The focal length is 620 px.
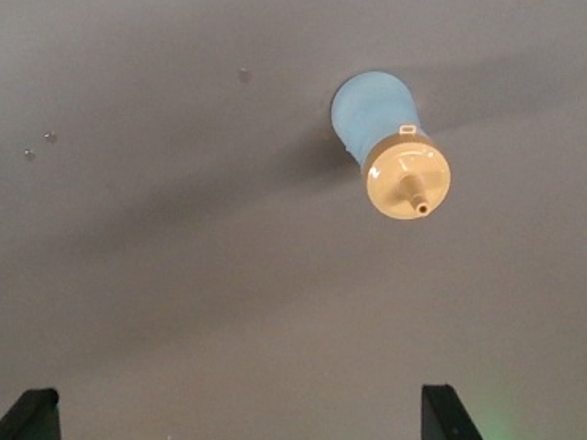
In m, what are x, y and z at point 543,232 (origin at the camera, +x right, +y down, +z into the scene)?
(0.236, 0.011, 0.586)

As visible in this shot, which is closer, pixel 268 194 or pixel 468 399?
pixel 268 194

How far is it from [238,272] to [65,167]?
0.186 m

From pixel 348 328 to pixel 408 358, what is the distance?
0.075 meters

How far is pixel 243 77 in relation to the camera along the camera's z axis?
1.669 ft

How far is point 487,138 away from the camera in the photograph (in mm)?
541

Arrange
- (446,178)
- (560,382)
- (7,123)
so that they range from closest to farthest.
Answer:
(446,178) → (7,123) → (560,382)

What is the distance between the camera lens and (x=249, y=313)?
61.7 cm

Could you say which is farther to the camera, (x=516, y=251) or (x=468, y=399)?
(x=468, y=399)

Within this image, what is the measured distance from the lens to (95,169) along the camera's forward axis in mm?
542

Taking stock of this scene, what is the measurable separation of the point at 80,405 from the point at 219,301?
20.2 centimetres

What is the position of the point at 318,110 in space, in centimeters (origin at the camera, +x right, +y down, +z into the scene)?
(2.1, -9.5, 52.4)

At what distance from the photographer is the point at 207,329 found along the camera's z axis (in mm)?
624

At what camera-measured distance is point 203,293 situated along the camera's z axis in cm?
60.4

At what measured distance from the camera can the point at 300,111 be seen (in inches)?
20.64

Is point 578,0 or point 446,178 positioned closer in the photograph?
point 446,178

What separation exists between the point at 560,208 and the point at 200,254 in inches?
13.37

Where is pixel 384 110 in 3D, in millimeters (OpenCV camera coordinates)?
(64, -77, 429)

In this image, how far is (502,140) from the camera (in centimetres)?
54.2

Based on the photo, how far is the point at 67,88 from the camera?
0.509 metres

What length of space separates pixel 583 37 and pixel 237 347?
43.0cm

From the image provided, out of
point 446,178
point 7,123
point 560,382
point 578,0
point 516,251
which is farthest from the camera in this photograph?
point 560,382

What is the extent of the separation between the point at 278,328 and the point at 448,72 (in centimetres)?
29.7
